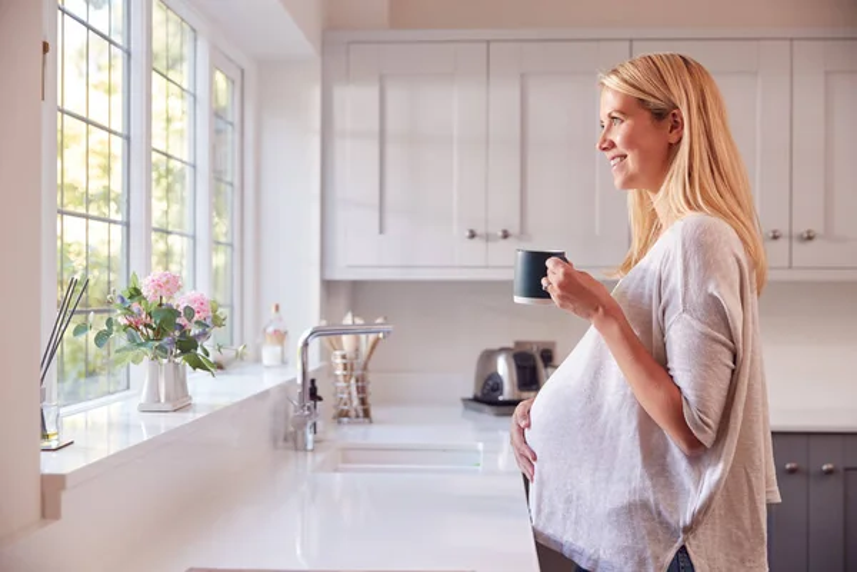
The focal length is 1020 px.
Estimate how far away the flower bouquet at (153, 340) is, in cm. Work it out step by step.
Edges: (132, 274), (217, 370)
True size ≈ 25.4 cm
Size in the image = √((217 - 132)² + (370 - 274)²) = 128 px
Distance = focal length · true size / size in the image = 1020 · 25.4 / 128 = 202.4 cm
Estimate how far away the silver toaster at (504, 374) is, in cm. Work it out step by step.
Edges: (474, 375), (545, 375)
True size ≈ 23.4 cm
Size in the image = 545 - 474 = 71 px
Distance = focal length · true size / size in the image = 1020 · 23.4 / 71 = 336.2 cm
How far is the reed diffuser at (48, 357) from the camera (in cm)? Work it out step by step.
Edges: (70, 277), (52, 450)
True size ≈ 26.6 cm
Size in the image = √((70 - 52)² + (450 - 277)²) = 174 px
Distance = focal length · true size / size in the image = 1020 · 26.6 / 174 = 155.9 cm
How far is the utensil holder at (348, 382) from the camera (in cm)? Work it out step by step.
Edges: (343, 351), (346, 421)
True size ≈ 22.1 cm
Size in the image = √((346 - 343)² + (421 - 351)²) = 70 px
Distance = focal length · true size / size in the image = 1020 · 22.1 / 70 = 322.0 cm
